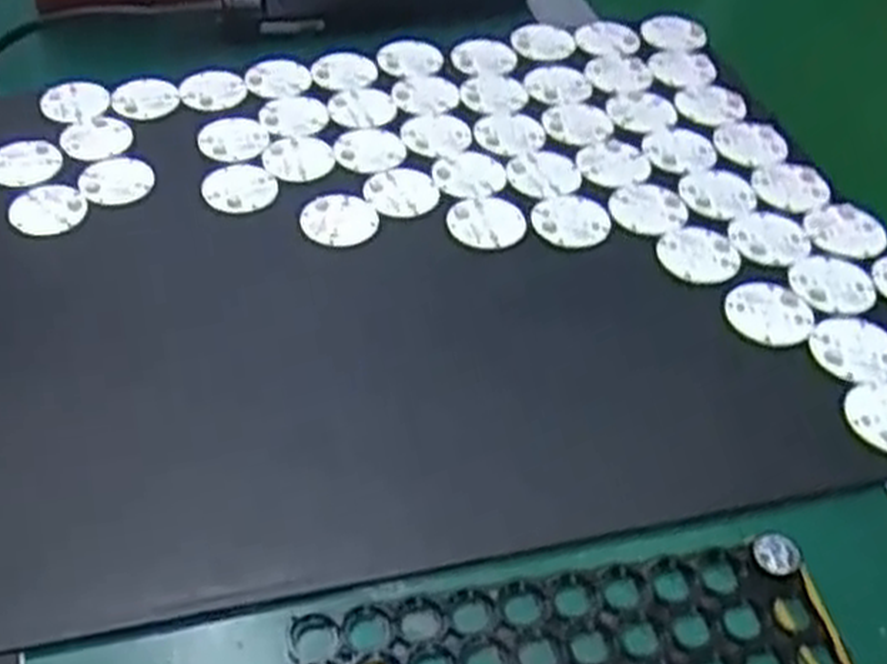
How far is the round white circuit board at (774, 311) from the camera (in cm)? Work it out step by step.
Edges: (725, 315), (814, 315)
Real span ≈ 4.2 cm
Span in the image = 814 − 725 = 89 px
Focal length ≈ 1070 px
Depth = focal length × real span / span in the image = 1070 × 4.2 / 89 = 50.5 cm
